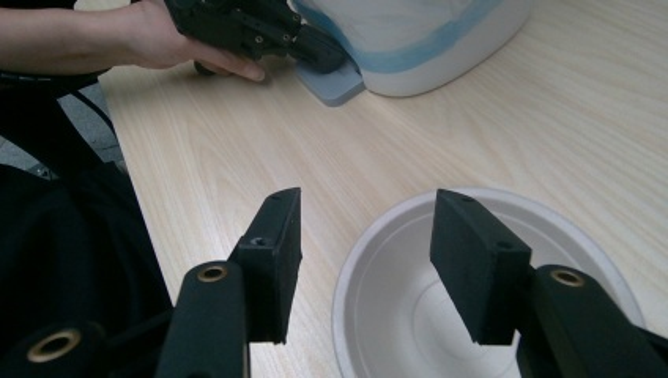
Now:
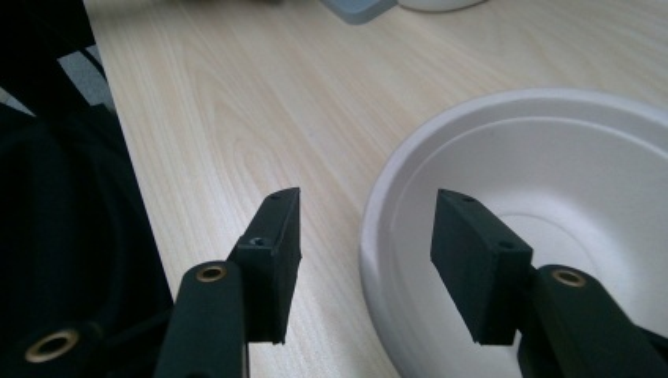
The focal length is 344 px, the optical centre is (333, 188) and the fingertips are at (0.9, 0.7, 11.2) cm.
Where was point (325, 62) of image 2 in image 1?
[307, 141]
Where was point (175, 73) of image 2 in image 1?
[181, 146]
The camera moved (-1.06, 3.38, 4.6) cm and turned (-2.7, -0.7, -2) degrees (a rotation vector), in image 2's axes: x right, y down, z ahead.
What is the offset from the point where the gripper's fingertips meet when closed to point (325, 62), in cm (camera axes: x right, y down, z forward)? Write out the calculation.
In image 1: (307, 141)
Lens distortion: small
Without the rotation = (307, 141) rotated by (2.7, 0.7, 2) degrees = (313, 124)
Parallax in y = 124 - 62 = 62 px
Pixels from centre = 124 - 188 = -64 px
Depth = (focal length * move down - pixels from centre * move ahead) / parallax = (344 * 3.38 - (-64) * 4.6) / 62 = (1162.72 - (-294.4)) / 62 = 1457.12 / 62 = 23.5 cm
Right of the camera = (x - centre x) * depth / focal length = (325 - 333) * 23.5 / 344 = -0.5 cm
Down from the camera = (y - centre y) * depth / focal length = (62 - 188) * 23.5 / 344 = -8.6 cm
From the fingertips = (right, down, depth) - fingertips = (-0.5, -8.6, 23.5) - (0.9, 0.7, 11.2) = (-1.4, -9.3, 12.3) cm
Between the fingers? no
